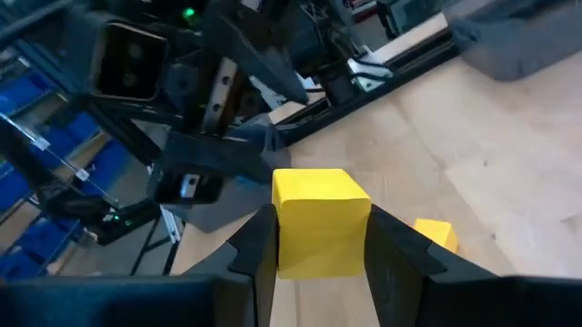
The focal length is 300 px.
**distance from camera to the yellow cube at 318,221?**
9 cm

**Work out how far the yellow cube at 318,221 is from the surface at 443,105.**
37 cm

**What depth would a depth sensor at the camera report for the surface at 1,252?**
265 cm

